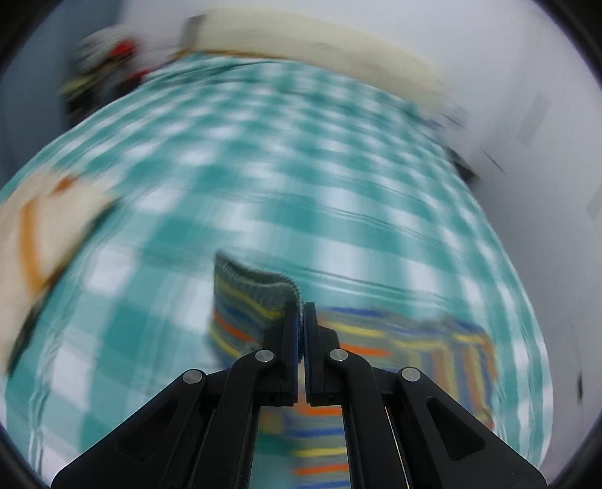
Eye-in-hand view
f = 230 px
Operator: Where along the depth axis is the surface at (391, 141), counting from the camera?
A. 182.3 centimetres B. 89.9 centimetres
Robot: B.
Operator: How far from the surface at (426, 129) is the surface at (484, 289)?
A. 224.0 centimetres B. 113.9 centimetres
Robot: B.
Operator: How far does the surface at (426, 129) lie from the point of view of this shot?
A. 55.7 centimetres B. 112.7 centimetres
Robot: B.
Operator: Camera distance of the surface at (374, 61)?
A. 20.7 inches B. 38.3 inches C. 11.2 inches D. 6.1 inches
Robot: B.
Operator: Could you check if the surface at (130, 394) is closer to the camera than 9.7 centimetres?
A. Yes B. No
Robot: B.
